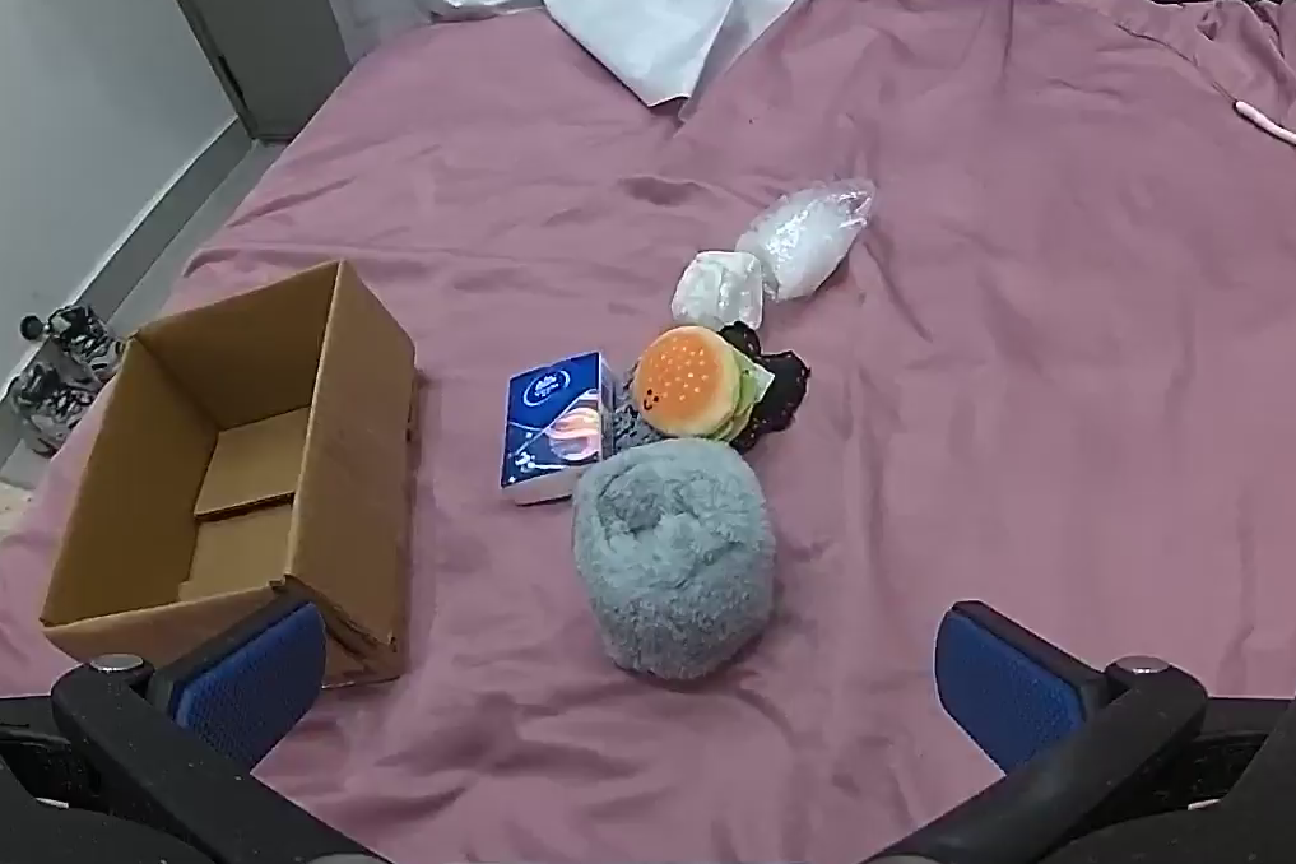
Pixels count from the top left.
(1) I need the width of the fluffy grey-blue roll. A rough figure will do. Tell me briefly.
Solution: Just about 75 millimeters.
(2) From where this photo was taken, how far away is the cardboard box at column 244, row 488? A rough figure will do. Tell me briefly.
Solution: 539 millimeters or so.
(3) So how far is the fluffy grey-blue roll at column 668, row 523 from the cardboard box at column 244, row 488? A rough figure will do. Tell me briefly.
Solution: Approximately 304 millimeters.
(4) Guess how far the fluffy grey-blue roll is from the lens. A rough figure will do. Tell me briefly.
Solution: I'd estimate 360 millimeters.
